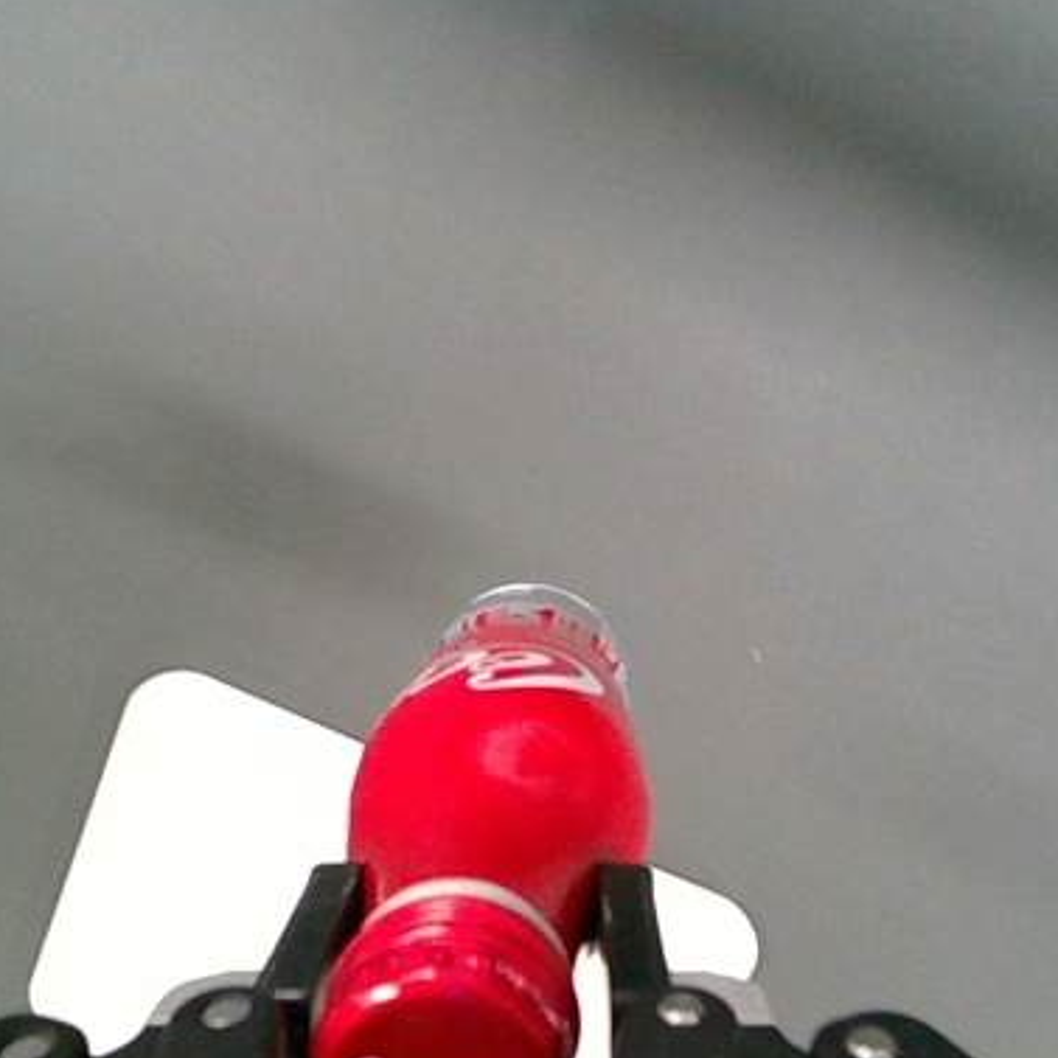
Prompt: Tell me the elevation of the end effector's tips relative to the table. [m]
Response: about 0.412m

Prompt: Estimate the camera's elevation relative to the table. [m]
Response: about 0.547m

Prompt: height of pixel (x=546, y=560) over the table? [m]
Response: about 0.000m

